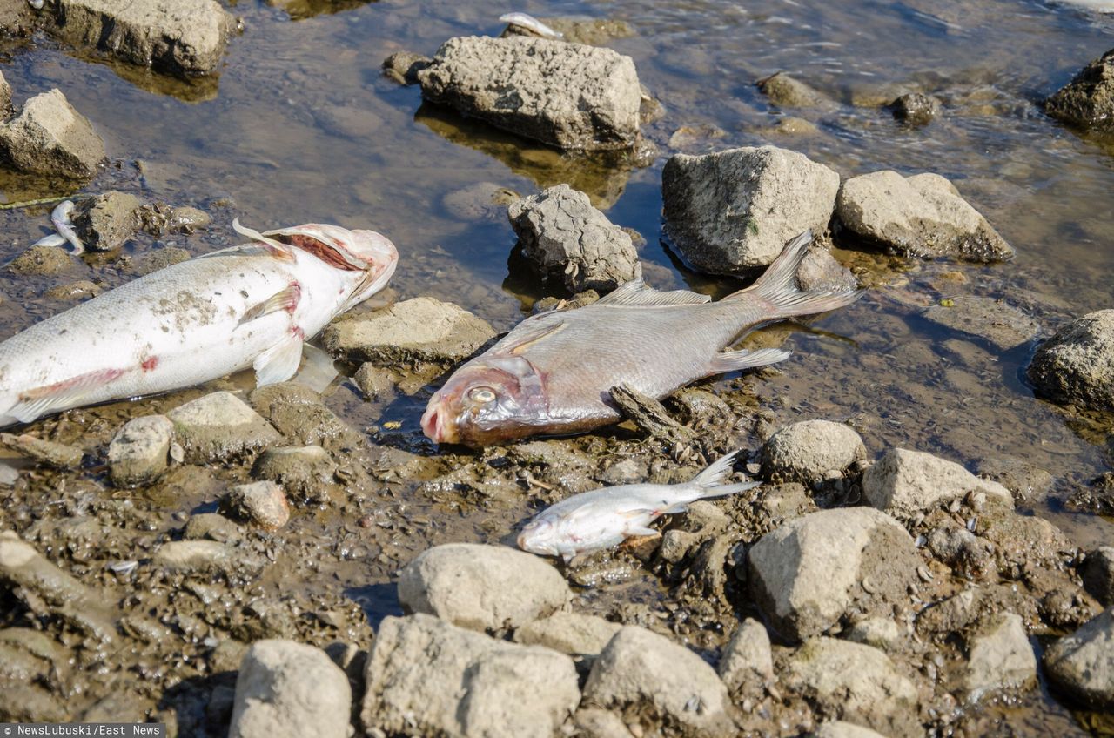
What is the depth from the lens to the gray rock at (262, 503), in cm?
530.1
